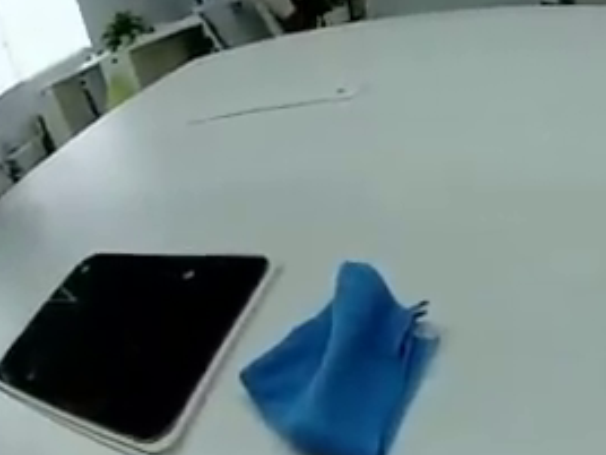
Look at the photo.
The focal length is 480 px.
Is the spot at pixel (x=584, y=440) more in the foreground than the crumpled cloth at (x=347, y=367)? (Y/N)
Y
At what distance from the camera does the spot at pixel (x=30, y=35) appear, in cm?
Around 445.6 centimeters.
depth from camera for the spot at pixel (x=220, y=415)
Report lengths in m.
About 0.238 meters.
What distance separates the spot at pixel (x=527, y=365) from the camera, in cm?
It's about 20.7 centimeters away.
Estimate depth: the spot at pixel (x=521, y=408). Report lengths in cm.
Estimated at 18.8 centimeters.
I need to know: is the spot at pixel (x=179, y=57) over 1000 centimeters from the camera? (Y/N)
N
